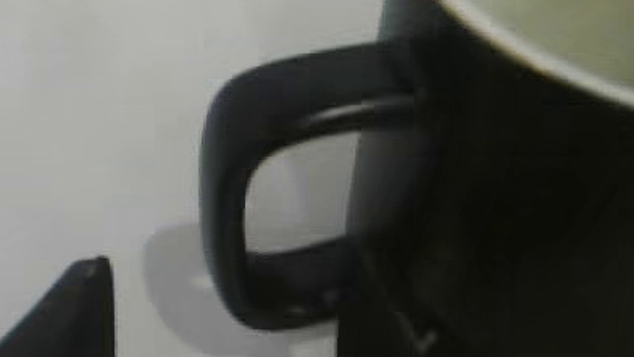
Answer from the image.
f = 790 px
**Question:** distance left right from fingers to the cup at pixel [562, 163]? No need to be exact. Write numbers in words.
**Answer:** Four centimetres right

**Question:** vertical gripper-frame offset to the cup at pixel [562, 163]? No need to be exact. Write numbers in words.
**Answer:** Three centimetres up

